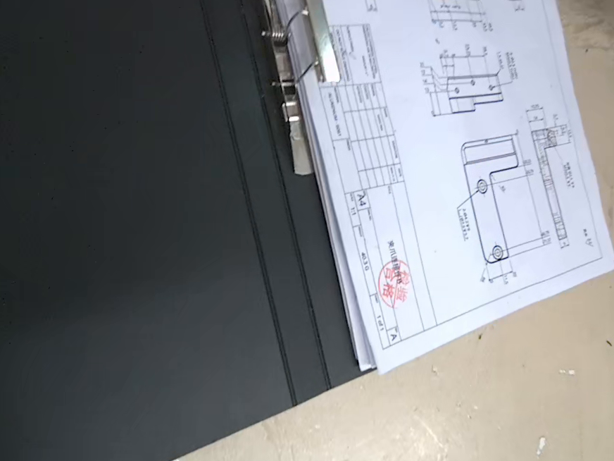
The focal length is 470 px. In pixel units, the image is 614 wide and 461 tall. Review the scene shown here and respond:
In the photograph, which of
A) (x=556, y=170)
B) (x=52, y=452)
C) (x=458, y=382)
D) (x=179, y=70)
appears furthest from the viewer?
(x=556, y=170)

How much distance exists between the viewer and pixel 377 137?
261mm

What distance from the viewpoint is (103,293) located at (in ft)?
0.688

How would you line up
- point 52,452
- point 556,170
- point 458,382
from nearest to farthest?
point 52,452
point 458,382
point 556,170

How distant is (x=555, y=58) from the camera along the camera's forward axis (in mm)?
318

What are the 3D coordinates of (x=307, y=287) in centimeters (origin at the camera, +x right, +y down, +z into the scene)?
(0.2, 2.7, 23.9)

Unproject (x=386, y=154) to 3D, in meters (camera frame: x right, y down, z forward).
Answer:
(0.046, -0.040, 0.261)

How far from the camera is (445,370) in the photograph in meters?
0.265

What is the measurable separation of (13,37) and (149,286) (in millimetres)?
106

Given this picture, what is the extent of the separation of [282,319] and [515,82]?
0.213 meters

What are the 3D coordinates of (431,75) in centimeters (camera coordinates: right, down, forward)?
(7.7, -8.8, 27.8)

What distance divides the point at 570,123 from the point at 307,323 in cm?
23.8

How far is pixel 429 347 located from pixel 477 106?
144 millimetres

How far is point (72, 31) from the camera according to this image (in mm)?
217

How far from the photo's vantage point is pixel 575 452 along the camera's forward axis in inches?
11.49

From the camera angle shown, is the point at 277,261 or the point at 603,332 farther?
the point at 603,332

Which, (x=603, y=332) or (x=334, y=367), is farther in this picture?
(x=603, y=332)

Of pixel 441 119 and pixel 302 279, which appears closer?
pixel 302 279

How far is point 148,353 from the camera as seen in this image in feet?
0.697

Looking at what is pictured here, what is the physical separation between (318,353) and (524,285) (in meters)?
0.147

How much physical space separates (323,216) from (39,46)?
136 millimetres

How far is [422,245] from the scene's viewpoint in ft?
0.868

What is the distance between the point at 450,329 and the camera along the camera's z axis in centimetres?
26.6
